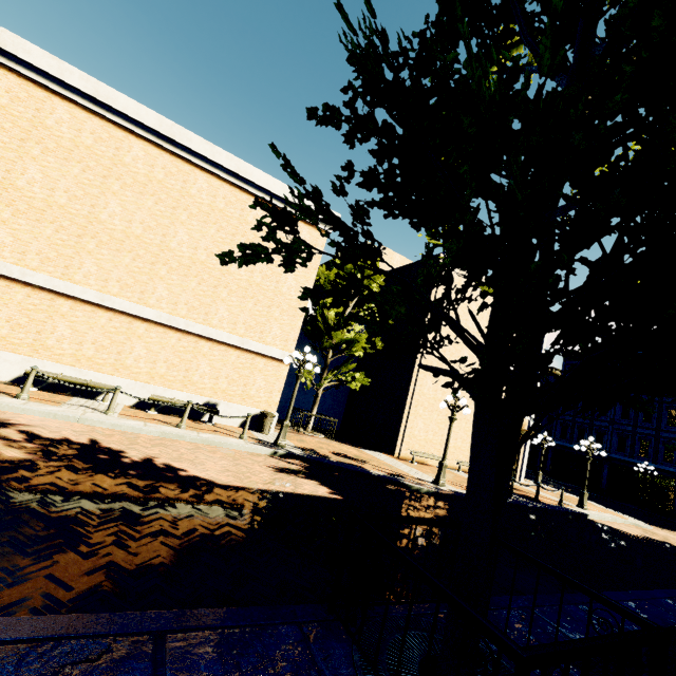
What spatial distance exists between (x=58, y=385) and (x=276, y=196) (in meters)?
10.7

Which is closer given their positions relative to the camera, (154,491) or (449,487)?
(154,491)

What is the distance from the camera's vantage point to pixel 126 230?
12.2 m

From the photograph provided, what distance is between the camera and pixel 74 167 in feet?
37.8

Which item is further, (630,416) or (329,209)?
(630,416)

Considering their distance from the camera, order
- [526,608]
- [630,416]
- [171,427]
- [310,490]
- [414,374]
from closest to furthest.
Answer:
[526,608]
[310,490]
[171,427]
[414,374]
[630,416]

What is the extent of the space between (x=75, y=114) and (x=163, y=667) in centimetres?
1559

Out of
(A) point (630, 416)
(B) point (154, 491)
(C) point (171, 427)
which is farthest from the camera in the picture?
(A) point (630, 416)

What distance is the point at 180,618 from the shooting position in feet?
9.64

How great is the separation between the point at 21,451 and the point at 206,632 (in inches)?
211

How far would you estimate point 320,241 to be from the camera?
1578 centimetres

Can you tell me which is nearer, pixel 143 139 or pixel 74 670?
pixel 74 670

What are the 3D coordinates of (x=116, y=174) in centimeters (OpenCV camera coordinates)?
(-791, -583, 1208)

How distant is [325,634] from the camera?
3.25 metres

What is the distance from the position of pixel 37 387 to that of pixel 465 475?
60.9ft

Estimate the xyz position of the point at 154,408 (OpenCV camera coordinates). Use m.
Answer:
(-6.42, 2.46, 11.84)

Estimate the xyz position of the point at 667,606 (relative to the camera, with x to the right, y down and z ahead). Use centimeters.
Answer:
(634, 518, 652)

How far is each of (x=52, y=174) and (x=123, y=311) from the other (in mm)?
4901

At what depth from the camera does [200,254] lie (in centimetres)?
1331

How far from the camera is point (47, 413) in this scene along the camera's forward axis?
828 centimetres

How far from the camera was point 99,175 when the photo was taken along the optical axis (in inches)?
466

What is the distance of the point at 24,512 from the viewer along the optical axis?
413 cm

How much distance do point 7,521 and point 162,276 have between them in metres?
10.2
